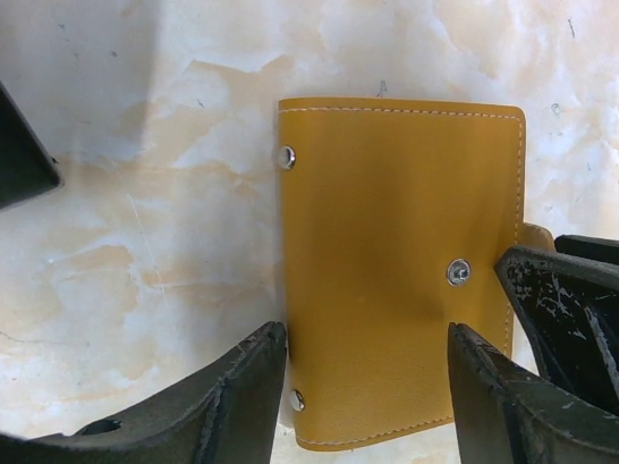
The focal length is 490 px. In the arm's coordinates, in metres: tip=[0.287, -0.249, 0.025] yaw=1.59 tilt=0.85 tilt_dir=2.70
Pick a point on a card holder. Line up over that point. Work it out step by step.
Card holder: pixel (384, 262)
Going straight down, the gripper lands at: (357, 333)
Offset right in the image ≈ 0.009 m
Offset up in the image ≈ 0.022 m
Image right, in the arm's axes = (cos(yaw), sin(yaw)) = (cos(1.59), sin(1.59)) = (-0.019, 1.000)
Image up, in the arm's axes = (-sin(yaw), cos(yaw)) = (-1.000, -0.019)
Move = offset right × image right + offset up × image up = 0.009 × (-0.019, 1.000) + 0.022 × (-1.000, -0.019) = (-0.022, 0.009) m
Target = tip + move = (0.287, -0.249) + (-0.022, 0.009) = (0.265, -0.240) m
Length of the move = √((-0.022)² + 0.009²) = 0.024 m
Lined up before the move (within 0.02 m)? 0.024 ≥ 0.02, so no
